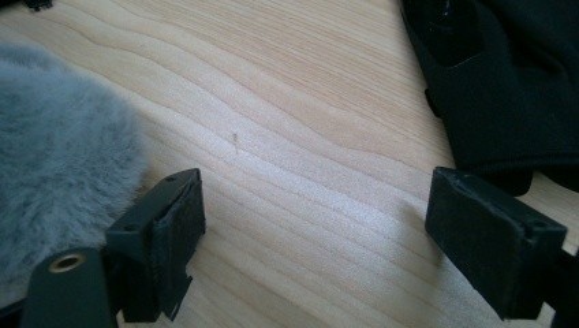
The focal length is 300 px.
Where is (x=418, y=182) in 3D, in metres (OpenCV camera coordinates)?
(0.049, 0.007, 0.112)

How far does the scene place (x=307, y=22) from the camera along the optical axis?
15.8 cm

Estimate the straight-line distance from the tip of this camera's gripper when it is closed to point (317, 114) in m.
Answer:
0.032

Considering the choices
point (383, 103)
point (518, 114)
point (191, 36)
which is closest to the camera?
point (518, 114)

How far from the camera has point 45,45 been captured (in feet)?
0.488

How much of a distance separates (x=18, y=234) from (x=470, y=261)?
120 millimetres

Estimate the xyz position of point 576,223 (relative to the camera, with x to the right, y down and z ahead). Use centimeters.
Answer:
(10.2, 2.1, 10.5)

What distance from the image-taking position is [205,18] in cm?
16.0

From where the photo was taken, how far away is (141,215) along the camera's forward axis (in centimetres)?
6.5

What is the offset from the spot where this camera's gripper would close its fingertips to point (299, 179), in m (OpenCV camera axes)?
(-0.005, 0.000, 0.000)

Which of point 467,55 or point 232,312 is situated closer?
point 232,312

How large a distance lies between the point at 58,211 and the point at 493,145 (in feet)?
0.465

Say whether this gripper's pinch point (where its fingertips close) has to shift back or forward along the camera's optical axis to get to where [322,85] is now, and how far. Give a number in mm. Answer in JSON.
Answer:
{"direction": "forward", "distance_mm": 24}

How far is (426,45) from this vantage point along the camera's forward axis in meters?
0.133

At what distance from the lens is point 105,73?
0.458 ft

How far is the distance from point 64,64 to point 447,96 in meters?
0.173

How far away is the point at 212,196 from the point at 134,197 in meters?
0.026

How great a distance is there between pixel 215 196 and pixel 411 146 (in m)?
0.080

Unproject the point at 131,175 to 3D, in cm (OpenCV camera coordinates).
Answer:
(-5.2, 0.4, 9.7)

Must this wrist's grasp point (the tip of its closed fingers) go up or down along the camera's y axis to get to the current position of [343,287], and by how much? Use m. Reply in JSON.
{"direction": "down", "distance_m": 0.033}

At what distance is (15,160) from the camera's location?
9.0 centimetres

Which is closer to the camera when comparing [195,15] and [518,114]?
[518,114]

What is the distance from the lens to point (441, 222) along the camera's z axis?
0.267 feet

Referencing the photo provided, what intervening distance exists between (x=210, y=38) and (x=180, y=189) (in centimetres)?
10.3

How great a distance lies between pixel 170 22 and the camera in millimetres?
158

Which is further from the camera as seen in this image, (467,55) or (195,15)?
(195,15)

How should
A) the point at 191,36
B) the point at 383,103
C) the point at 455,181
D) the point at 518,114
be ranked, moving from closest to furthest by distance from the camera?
the point at 455,181
the point at 518,114
the point at 383,103
the point at 191,36
